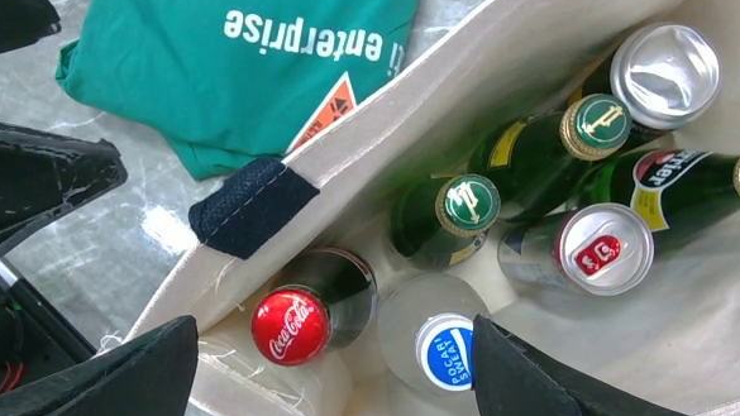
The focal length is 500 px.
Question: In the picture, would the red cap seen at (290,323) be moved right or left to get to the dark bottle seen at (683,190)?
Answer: Right.

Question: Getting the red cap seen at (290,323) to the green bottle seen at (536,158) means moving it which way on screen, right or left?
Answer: Right.

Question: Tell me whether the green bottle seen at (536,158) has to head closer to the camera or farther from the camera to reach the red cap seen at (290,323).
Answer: Closer.

